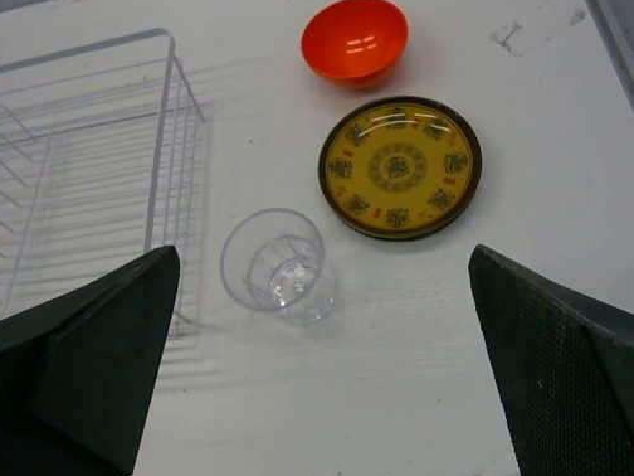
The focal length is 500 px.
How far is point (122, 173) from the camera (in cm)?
56.7
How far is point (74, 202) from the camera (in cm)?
56.2
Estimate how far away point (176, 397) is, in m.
0.433
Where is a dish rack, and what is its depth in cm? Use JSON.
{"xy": [58, 161], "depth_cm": 59.7}
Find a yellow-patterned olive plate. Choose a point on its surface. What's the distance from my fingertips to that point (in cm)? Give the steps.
Where the fingertips would meet: pixel (319, 245), depth: about 14.9 cm
Yellow-patterned olive plate: pixel (399, 168), depth: about 47.4 cm
Forward = object depth - fingertip depth = 47.4 - 14.9 = 32.5 cm
Right of the fingertips: about 7.3 cm
Down from the fingertips: about -3.4 cm
Distance = sqrt(forward^2 + right^2 + down^2) = sqrt(32.5^2 + 7.3^2 + (-3.4)^2) = 33.5 cm
